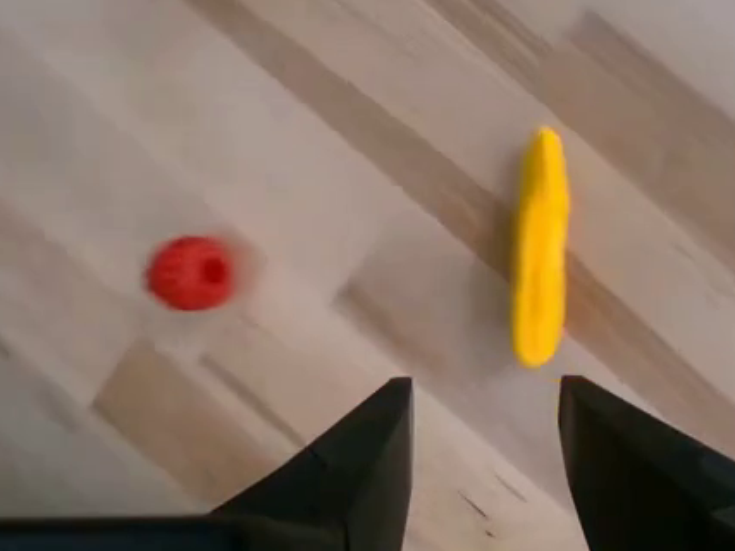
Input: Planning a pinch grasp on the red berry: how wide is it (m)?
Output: 0.025 meters
